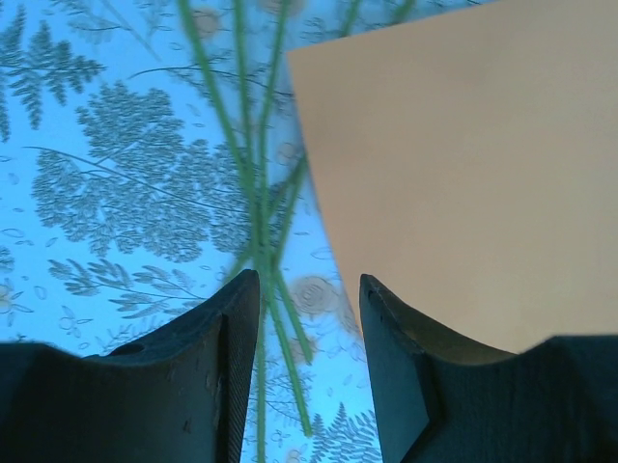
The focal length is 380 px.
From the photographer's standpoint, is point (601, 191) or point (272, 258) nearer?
point (272, 258)

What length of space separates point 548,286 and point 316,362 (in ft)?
0.629

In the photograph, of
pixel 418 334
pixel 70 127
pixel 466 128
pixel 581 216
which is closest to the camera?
pixel 418 334

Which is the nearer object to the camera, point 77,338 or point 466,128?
point 77,338

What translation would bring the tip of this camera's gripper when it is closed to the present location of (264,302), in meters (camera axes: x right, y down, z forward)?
(-0.029, 0.028, 0.105)

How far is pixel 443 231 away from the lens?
27.3 cm

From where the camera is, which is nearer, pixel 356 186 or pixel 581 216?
pixel 356 186

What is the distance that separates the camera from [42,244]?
227 millimetres

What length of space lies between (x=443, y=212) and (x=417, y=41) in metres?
0.119

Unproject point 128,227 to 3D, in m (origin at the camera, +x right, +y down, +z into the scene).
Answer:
(-0.110, -0.003, 0.235)

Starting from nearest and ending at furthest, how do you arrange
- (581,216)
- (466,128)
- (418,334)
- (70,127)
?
(418,334) < (70,127) < (466,128) < (581,216)

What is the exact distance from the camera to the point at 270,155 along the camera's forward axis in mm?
247

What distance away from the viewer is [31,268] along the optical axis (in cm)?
22.7

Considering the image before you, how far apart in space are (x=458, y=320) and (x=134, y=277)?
23.0cm

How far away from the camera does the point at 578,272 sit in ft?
0.977

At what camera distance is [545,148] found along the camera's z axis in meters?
0.282

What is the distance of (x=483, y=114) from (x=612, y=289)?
0.602 ft

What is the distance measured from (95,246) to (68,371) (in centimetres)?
22.0

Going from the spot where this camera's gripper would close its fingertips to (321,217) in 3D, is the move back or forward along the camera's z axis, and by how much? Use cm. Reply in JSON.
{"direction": "forward", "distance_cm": 10.7}

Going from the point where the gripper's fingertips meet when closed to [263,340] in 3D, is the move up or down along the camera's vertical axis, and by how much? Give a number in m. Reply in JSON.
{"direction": "down", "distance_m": 0.055}

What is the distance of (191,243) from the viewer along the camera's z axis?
24.3cm

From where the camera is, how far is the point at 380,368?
101 millimetres

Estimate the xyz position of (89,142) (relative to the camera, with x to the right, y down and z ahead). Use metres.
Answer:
(-0.130, -0.054, 0.226)

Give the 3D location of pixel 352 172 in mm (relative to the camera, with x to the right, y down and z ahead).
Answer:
(32, -41, 257)

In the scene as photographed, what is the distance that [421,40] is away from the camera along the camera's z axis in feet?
0.843

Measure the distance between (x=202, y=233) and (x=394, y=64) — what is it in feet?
0.563

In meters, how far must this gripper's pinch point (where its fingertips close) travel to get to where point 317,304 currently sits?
0.117
